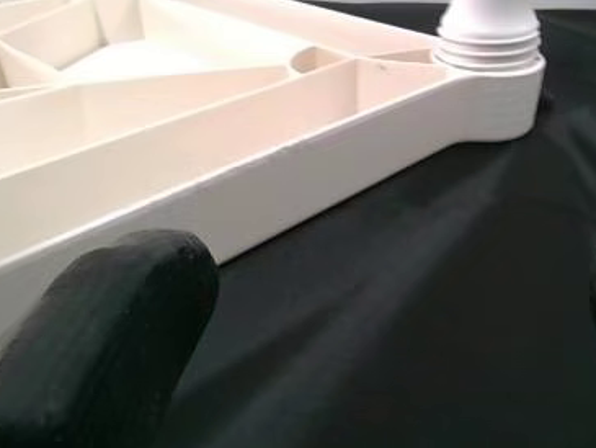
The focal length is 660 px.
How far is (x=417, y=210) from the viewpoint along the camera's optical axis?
0.255 metres

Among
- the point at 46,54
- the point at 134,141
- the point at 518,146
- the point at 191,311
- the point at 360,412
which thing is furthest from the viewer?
the point at 46,54

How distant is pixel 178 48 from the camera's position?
1.376ft

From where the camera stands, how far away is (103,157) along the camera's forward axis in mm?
211

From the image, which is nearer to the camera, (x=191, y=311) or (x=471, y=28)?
(x=191, y=311)

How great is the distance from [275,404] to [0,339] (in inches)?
4.13

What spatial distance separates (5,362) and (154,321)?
17mm

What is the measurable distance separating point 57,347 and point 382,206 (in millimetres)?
200

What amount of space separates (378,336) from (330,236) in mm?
59

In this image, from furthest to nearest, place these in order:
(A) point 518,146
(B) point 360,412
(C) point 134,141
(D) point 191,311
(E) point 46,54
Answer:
(E) point 46,54 > (A) point 518,146 > (C) point 134,141 > (B) point 360,412 > (D) point 191,311

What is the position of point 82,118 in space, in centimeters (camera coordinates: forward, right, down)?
(28.0, -8.9, -4.4)

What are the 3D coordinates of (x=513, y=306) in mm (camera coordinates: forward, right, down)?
(197, 65, 25)

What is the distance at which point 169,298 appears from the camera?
0.086 m

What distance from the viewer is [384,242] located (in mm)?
236

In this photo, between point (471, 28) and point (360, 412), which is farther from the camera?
point (471, 28)

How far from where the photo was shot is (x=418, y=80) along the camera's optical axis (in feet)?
0.949

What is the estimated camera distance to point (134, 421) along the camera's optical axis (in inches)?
2.92

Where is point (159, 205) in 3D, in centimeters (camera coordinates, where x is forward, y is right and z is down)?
(18.9, -3.9, -0.5)

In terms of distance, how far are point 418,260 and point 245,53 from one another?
200 mm

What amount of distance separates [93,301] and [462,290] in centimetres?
15.2

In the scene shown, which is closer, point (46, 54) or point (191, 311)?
point (191, 311)

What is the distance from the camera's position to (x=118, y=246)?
0.308 ft

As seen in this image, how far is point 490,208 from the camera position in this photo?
0.251 m
